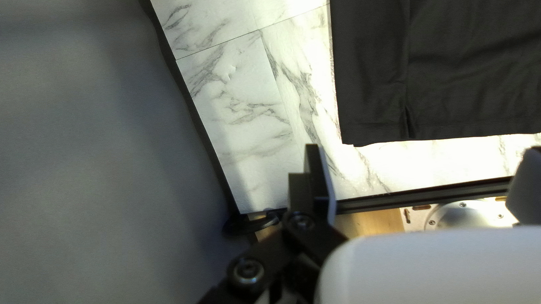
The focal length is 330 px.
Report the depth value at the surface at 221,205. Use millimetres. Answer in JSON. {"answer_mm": 664}
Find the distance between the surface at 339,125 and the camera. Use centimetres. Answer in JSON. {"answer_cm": 52.6}
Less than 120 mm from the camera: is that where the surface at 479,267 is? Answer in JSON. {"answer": true}
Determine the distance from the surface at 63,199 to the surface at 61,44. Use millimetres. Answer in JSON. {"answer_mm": 193}
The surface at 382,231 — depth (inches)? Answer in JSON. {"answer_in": 23.2}
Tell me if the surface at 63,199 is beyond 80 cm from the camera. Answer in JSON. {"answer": false}
